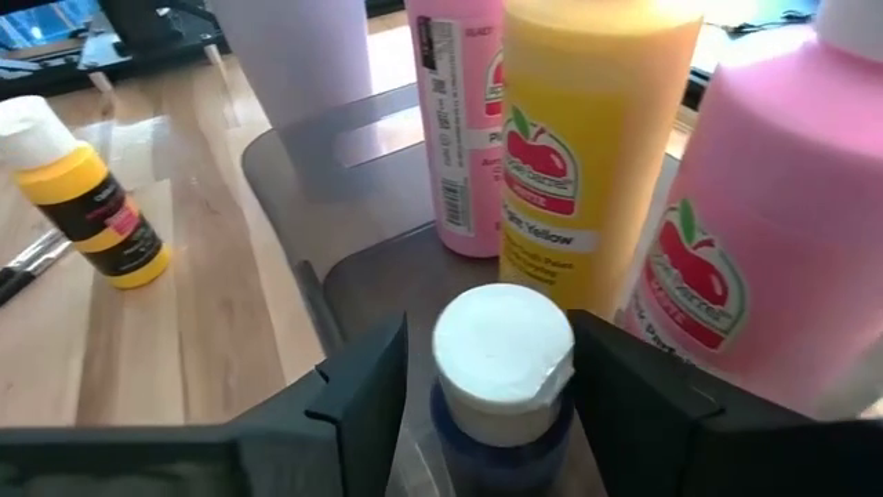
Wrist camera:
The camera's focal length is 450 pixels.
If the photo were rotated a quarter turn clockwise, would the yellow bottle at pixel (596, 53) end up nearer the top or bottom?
bottom
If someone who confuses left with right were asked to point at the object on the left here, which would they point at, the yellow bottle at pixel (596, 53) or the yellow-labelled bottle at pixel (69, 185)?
the yellow bottle
